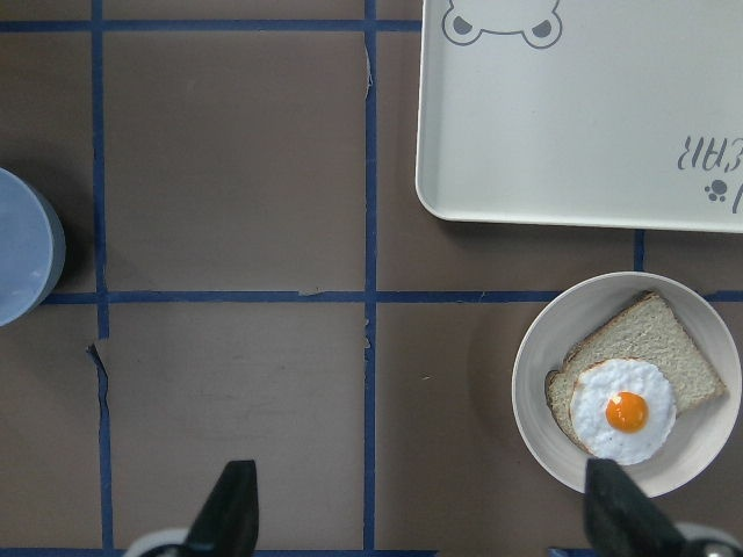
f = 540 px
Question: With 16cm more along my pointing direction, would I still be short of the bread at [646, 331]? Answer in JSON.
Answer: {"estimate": true}

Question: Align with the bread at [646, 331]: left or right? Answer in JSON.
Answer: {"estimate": "right"}

